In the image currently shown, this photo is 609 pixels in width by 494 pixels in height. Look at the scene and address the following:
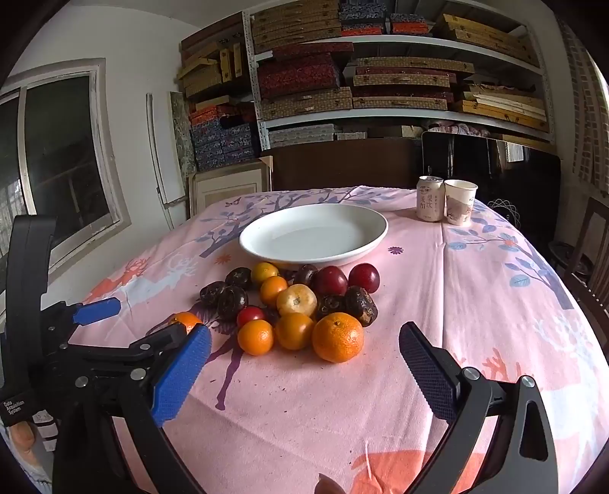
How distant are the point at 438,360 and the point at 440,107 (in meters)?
1.357

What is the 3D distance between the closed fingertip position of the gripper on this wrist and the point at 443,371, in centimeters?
7.9

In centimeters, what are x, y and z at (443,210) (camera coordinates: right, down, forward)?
(29.7, -10.6, 43.6)

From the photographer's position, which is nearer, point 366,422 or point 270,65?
point 366,422

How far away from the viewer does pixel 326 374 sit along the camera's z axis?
190mm

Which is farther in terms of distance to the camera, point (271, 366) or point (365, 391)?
point (271, 366)

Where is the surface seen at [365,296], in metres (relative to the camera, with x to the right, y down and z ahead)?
(0.059, 0.038, 0.226)

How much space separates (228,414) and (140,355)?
0.097m

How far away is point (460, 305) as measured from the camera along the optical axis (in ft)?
0.747

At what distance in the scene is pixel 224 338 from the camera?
243 mm

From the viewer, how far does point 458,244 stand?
1.119 ft

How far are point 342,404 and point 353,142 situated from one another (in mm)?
1260

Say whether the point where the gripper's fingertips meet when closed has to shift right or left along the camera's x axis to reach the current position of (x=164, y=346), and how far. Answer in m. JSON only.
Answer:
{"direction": "left", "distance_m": 0.094}

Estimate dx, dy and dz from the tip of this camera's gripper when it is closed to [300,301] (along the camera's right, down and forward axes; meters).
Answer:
(-0.008, 0.009, 0.115)

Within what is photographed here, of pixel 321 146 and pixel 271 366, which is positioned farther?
pixel 321 146

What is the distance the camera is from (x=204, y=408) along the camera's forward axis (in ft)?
0.526

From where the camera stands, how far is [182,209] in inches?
59.51

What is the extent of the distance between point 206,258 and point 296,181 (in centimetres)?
101.6

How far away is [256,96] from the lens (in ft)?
3.726

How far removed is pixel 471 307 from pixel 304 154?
1240 mm

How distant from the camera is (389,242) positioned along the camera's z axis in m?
0.386

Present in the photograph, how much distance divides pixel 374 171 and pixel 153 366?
4.232ft

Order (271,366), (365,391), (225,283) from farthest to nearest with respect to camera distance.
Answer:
1. (225,283)
2. (271,366)
3. (365,391)

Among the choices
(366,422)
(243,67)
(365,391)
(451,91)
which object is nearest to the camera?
(366,422)

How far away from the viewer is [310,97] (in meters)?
1.070

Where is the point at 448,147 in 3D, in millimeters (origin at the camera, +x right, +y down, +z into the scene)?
(707, -558, 915)

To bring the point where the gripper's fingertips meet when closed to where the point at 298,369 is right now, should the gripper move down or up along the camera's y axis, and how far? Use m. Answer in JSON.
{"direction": "down", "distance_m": 0.065}
